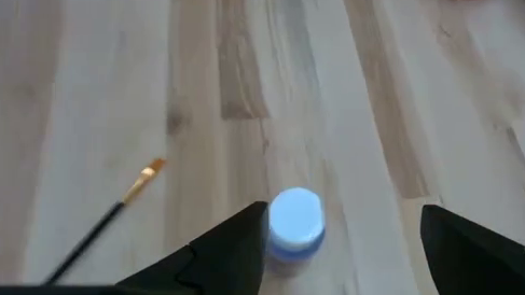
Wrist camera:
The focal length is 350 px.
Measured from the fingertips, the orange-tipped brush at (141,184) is 20 cm away.
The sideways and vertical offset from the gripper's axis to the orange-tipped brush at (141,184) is 14 cm to the left and 5 cm down.
